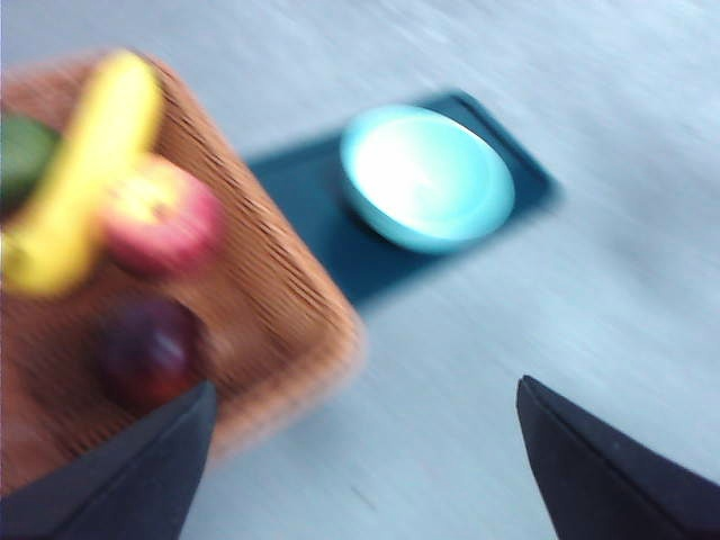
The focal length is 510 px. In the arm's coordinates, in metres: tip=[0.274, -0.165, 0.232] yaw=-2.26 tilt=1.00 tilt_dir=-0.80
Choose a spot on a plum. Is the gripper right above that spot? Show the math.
Plum: pixel (147, 352)
Going straight down, the gripper lands at: (309, 538)
Error right in the image ~ -0.093 m
Error up in the image ~ 0.071 m
Image right, in the arm's axes = (cos(yaw), sin(yaw)) = (cos(-2.26), sin(-2.26)) = (-0.636, -0.772)
Image up, in the arm's axes = (-sin(yaw), cos(yaw)) = (0.772, -0.636)
Move = error right * image right + error up * image up = -0.093 * (-0.636, -0.772) + 0.071 * (0.772, -0.636) = (0.114, 0.027) m
Goal = tip + move = (0.274, -0.165) + (0.114, 0.027) = (0.388, -0.138) m
Length of the move = sqrt(0.114**2 + 0.027**2) = 0.117 m
Lined up (within 0.02 m)? 0.117 >= 0.02, so no
